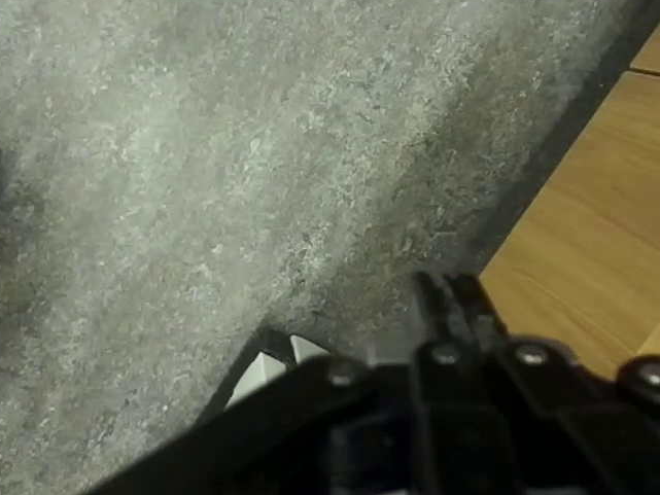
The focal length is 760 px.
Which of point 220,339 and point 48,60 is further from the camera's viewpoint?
point 220,339

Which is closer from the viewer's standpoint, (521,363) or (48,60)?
(521,363)

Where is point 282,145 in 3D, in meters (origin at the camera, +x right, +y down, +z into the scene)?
(-0.064, -0.137, 1.010)

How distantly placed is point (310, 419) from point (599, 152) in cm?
83.9

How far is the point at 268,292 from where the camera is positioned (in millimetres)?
1073

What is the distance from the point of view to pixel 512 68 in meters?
1.011

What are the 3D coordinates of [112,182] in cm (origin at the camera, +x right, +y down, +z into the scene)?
(-29.2, -8.7, 100.1)

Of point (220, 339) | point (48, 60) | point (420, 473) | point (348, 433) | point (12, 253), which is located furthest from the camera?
point (220, 339)

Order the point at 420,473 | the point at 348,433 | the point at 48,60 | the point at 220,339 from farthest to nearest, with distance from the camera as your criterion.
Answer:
the point at 220,339 → the point at 48,60 → the point at 348,433 → the point at 420,473

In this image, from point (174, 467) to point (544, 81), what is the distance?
1006mm

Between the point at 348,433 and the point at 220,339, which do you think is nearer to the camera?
the point at 348,433

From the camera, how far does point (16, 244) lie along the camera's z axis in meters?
1.014

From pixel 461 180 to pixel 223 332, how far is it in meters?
0.400

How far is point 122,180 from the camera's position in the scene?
1.001m

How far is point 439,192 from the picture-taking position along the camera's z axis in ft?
3.460

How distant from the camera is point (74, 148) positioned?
3.222ft

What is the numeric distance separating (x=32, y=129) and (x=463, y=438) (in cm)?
97.7

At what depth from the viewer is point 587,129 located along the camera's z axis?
92.7 cm

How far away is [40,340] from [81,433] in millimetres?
159

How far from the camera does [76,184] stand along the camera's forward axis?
3.271ft

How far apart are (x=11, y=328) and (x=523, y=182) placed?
747 millimetres

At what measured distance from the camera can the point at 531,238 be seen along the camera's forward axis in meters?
0.916

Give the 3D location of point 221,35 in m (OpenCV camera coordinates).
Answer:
(-0.139, -0.273, 0.957)
